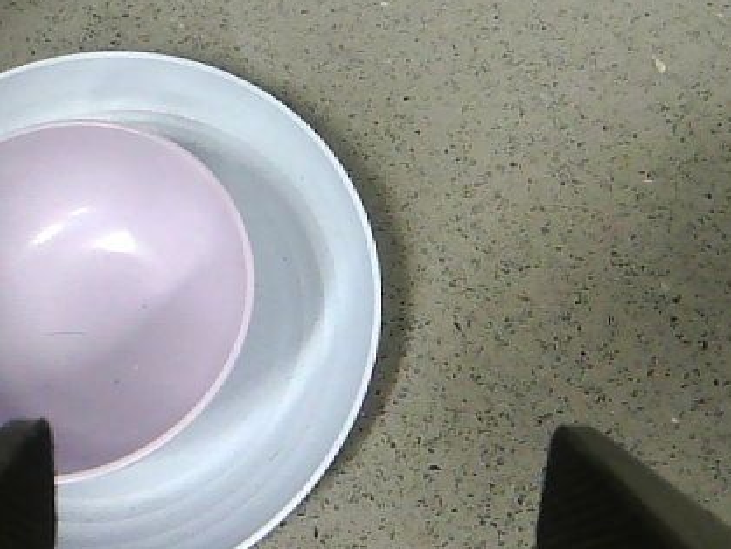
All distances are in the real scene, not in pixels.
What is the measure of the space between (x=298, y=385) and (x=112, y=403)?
71mm

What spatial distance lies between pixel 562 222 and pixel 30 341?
226 mm

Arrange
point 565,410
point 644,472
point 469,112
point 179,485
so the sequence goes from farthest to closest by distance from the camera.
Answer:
point 469,112 > point 565,410 > point 179,485 > point 644,472

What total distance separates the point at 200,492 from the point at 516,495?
11.8 cm

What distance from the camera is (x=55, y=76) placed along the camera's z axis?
0.37 m

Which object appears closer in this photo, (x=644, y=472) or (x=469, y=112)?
(x=644, y=472)

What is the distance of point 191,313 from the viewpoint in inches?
13.36

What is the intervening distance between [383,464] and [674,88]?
0.22 meters

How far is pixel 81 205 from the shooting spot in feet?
1.13

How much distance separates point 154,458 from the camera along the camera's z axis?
327 mm

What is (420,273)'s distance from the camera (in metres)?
0.37

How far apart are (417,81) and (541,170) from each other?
7.1 centimetres

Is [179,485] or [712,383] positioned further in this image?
[712,383]

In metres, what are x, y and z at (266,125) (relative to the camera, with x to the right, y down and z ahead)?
(-0.042, -0.063, 0.364)

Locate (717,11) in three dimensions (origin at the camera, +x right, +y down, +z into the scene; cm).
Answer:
(16.5, -12.4, 42.4)

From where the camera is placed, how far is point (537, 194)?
1.257ft

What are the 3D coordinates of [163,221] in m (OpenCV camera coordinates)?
(-0.080, -0.021, 0.342)

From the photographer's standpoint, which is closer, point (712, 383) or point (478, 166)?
point (712, 383)

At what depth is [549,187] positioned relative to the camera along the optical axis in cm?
38.5

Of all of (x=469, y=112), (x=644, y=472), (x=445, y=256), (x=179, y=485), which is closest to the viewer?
(x=644, y=472)

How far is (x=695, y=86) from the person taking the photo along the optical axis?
0.41 meters

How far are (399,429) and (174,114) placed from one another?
165mm

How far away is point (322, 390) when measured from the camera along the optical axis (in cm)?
33.1
